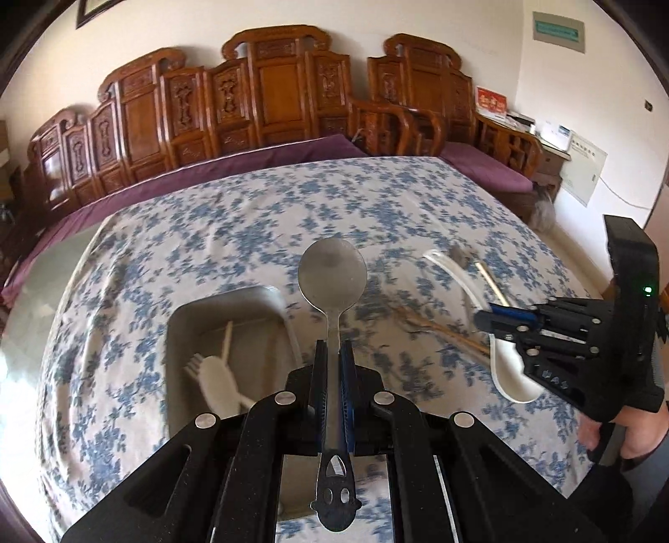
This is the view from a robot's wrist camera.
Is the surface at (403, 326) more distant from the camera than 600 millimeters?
No

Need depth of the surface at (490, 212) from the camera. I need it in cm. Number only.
47

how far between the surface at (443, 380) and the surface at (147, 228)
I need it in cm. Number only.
58

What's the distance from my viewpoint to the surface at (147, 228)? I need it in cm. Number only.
42

